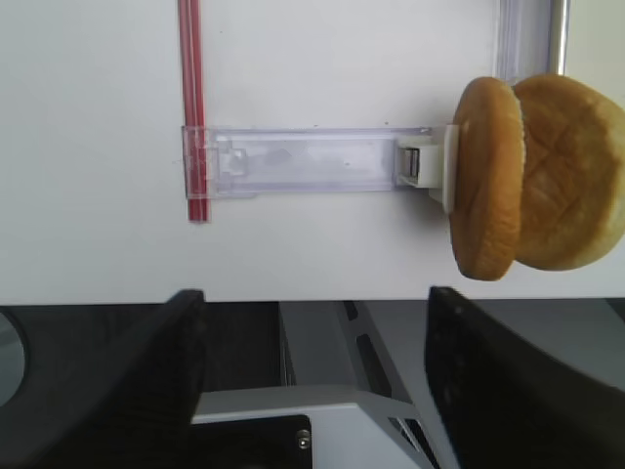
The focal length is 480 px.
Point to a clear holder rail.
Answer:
(302, 162)

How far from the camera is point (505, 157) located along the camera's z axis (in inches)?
6.87

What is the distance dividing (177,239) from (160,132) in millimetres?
59

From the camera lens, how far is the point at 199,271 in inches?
10.69

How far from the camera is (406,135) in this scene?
26.2 centimetres

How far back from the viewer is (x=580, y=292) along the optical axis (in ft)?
0.946

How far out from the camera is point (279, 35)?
249 mm

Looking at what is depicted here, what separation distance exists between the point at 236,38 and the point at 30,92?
10.9 centimetres

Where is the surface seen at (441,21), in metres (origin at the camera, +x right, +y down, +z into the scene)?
(0.067, -0.100, 0.253)

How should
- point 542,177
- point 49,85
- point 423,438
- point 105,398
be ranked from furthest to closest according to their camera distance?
1. point 423,438
2. point 49,85
3. point 542,177
4. point 105,398

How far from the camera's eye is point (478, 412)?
8.9 centimetres

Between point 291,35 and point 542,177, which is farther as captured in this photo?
point 291,35

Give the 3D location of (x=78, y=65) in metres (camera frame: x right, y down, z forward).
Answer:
(-0.120, -0.074, 0.246)

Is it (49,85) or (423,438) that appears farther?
(423,438)

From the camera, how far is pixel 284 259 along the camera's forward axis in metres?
0.273

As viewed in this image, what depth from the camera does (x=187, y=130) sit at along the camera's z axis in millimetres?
255

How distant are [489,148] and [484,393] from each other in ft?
0.375

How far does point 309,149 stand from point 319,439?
16.0cm

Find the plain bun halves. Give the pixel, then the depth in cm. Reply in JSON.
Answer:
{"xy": [533, 190], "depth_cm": 22.2}
